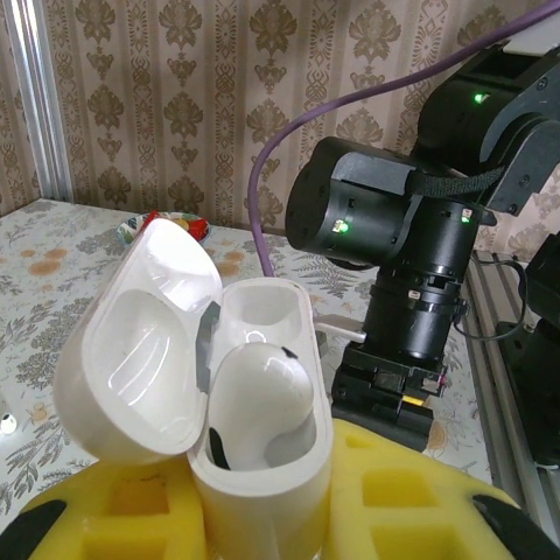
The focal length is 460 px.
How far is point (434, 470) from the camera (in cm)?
7.2
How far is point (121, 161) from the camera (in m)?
0.804
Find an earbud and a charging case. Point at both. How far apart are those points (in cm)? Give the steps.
Earbud: pixel (263, 391), depth ≈ 7.2 cm
Charging case: pixel (141, 356), depth ≈ 7.1 cm
Difference across the image ≈ 2.0 cm
Depth difference = 7.2 - 7.1 = 0.1 cm
Total distance = √(difference across the image² + depth difference²) = √(2.0² + 0.1²) = 2.0 cm
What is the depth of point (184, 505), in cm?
6.4
